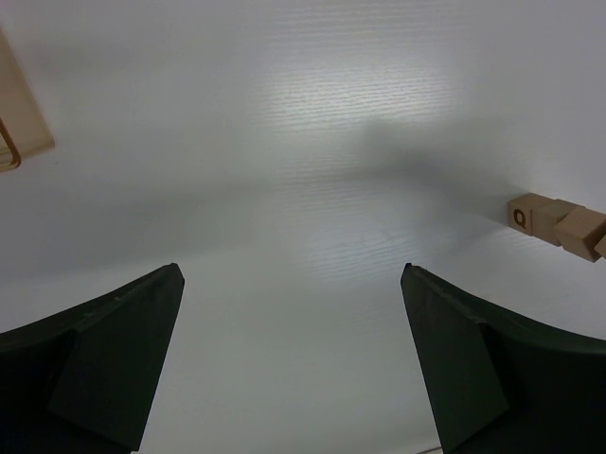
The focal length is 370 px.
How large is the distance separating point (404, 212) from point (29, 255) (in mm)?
312

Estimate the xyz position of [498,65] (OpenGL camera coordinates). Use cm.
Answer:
(16.8, 14.2, -32.1)

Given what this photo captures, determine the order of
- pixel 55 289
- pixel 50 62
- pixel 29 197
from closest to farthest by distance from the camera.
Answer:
1. pixel 50 62
2. pixel 29 197
3. pixel 55 289

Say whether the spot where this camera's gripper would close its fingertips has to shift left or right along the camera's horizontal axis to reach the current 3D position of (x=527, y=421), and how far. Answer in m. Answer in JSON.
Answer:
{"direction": "right", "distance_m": 0.048}

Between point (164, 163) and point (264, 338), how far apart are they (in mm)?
184

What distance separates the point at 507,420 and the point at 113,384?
96 millimetres

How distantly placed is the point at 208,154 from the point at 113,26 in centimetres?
10.4

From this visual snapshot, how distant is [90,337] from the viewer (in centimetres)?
8.8

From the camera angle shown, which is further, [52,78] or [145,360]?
[52,78]

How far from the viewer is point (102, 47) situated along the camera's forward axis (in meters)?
0.25

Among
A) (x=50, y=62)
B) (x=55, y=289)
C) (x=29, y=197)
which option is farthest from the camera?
(x=55, y=289)

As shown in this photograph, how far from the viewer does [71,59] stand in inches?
9.72

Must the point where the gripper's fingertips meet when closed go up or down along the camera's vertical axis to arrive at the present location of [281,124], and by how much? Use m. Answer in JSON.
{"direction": "up", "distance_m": 0.100}

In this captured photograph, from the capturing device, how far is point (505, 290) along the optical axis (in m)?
0.41

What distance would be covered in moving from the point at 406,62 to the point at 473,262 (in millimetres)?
212

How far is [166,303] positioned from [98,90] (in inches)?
7.74

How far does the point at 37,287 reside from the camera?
0.29 m

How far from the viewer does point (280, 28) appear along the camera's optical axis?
27.1cm

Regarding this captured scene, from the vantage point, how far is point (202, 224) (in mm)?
305

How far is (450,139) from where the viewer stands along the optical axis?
33.3 centimetres

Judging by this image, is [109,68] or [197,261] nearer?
[109,68]

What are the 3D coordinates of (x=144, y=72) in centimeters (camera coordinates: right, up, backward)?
(-11.4, 11.0, -26.0)

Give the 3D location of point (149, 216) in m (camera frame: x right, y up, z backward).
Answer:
(-0.125, 0.009, -0.292)

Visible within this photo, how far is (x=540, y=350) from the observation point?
64 millimetres

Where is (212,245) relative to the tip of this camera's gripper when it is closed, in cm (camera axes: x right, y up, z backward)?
(-7.3, 0.3, -16.4)

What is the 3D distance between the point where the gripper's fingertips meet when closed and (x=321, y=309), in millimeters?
220

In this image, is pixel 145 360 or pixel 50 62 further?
pixel 50 62
